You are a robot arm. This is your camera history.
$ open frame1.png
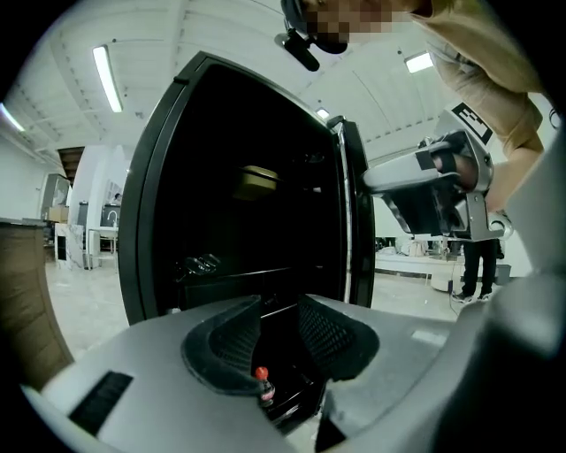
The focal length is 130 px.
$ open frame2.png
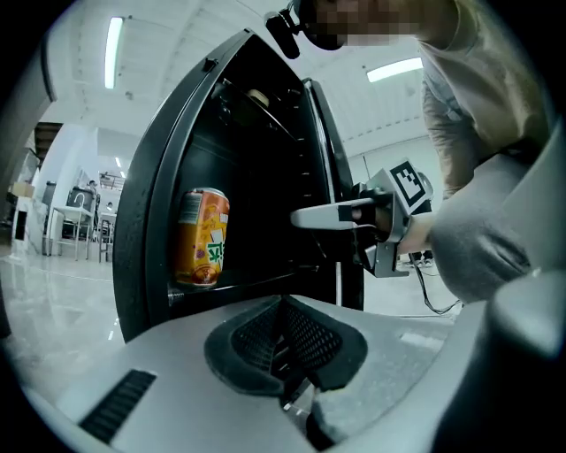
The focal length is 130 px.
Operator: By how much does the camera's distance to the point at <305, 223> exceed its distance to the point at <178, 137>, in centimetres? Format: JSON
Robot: {"value_cm": 8}
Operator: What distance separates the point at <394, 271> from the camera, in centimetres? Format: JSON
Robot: {"value_cm": 15}
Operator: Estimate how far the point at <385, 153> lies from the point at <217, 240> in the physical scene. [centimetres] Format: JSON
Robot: {"value_cm": 391}
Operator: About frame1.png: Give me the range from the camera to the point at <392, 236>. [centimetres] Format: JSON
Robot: {"value_cm": 236}
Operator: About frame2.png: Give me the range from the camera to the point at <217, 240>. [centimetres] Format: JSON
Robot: {"value_cm": 15}
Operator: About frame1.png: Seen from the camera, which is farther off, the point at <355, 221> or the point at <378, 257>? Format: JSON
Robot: {"value": "point at <378, 257>"}
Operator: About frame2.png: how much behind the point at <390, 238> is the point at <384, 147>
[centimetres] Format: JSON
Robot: {"value_cm": 237}
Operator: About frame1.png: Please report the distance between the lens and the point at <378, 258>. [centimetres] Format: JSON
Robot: {"value_cm": 237}
